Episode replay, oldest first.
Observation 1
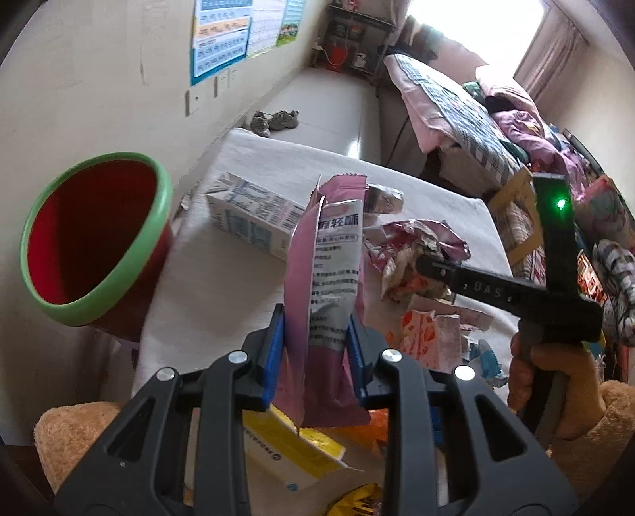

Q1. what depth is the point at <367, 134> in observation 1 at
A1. 52.7 inches

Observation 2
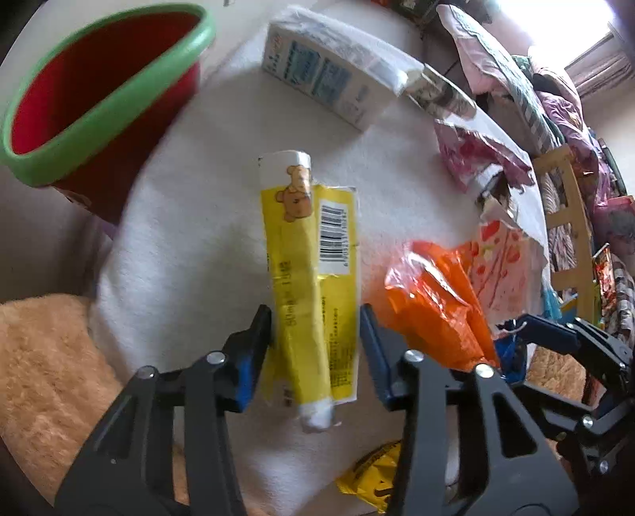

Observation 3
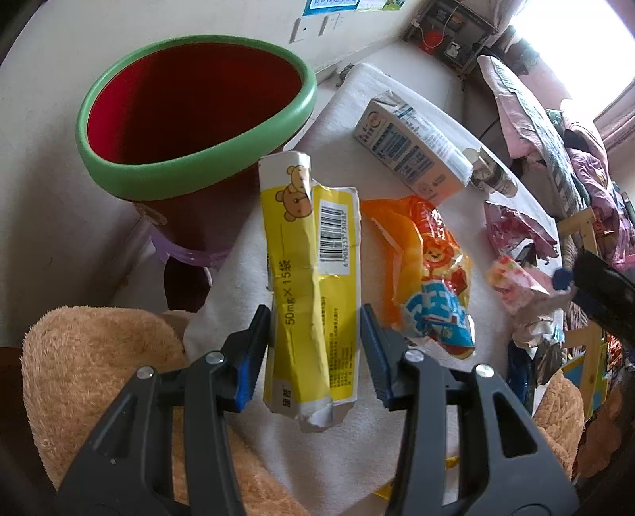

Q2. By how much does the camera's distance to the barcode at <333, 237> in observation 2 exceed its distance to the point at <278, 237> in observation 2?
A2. 1.2 inches

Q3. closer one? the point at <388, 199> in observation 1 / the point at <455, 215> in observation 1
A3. The point at <388, 199> in observation 1

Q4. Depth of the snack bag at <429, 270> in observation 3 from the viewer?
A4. 5.6 inches

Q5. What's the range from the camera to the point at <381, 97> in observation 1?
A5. 64.3 inches

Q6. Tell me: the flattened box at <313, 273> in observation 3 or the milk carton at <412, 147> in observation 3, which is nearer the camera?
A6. The flattened box

